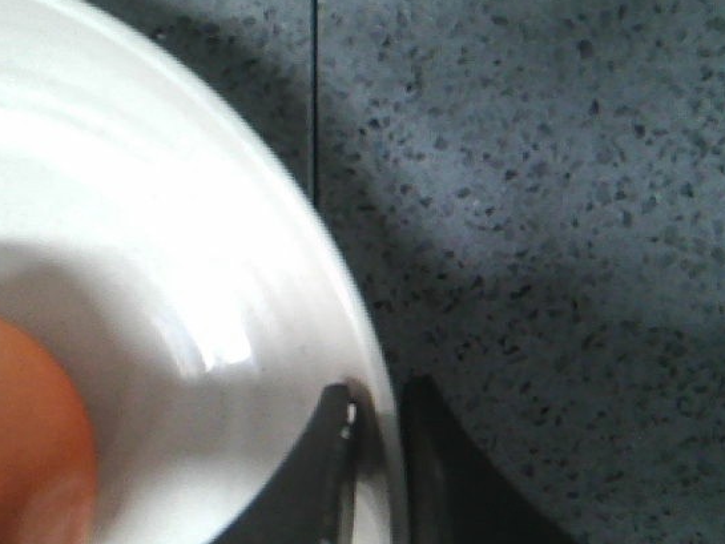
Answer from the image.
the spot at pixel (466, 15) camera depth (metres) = 0.127
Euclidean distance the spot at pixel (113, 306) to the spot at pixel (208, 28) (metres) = 0.058
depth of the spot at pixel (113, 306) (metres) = 0.131
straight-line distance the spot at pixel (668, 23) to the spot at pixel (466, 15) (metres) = 0.038
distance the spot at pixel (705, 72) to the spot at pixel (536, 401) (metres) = 0.072
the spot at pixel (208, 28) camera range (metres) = 0.131
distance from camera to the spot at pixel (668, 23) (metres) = 0.124
